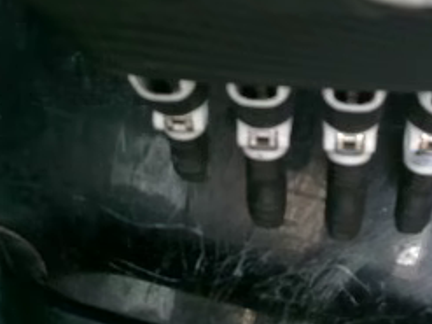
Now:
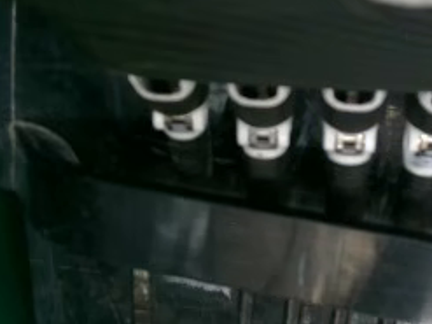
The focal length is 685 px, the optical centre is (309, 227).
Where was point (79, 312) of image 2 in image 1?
out of view
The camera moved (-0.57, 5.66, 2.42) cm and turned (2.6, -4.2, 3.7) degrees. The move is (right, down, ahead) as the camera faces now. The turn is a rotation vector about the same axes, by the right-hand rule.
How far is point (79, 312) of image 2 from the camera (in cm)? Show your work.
Same point in image 1: out of view, so can't triangulate
Depth by eye ≈ 26.9 cm
